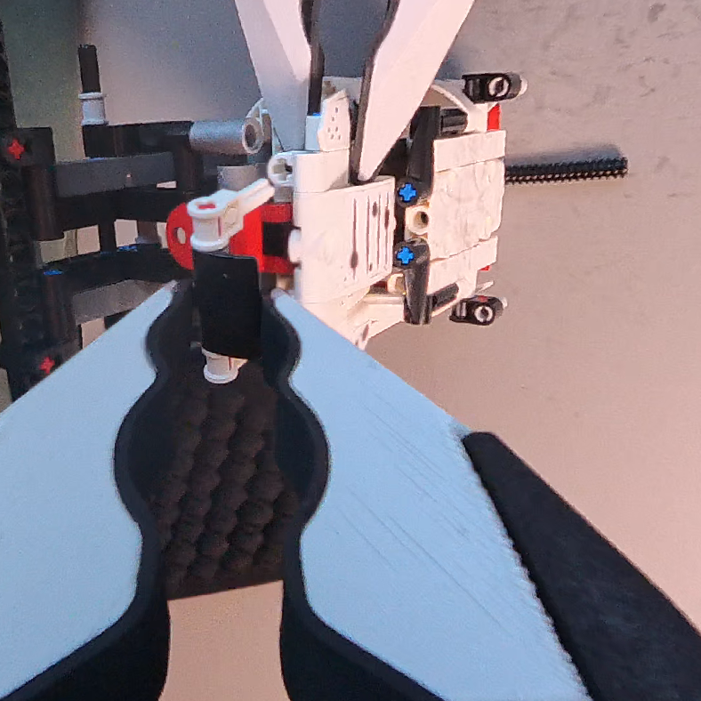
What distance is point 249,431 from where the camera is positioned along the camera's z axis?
340 mm

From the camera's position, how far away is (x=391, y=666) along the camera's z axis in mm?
68

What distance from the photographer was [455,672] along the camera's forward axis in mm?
68

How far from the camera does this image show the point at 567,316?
0.30m

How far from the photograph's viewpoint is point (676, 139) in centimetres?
28.1

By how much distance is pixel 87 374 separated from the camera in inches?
4.00

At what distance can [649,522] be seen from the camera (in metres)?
0.32
